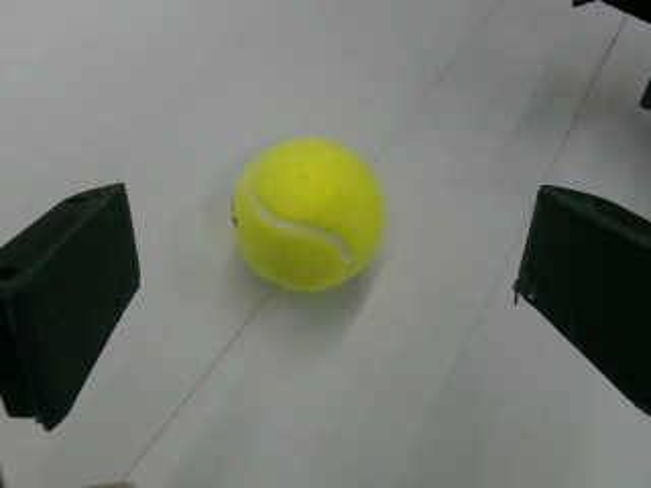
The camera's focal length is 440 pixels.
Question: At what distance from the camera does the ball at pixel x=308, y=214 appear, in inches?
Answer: 6.5 inches

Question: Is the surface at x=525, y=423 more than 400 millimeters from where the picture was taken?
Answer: no

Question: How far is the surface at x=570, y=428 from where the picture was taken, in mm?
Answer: 212 millimeters

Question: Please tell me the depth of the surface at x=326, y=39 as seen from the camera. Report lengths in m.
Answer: 0.308 meters

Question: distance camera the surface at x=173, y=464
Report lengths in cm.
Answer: 16.8 centimeters

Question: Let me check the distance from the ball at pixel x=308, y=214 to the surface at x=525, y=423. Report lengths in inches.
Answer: 5.6 inches

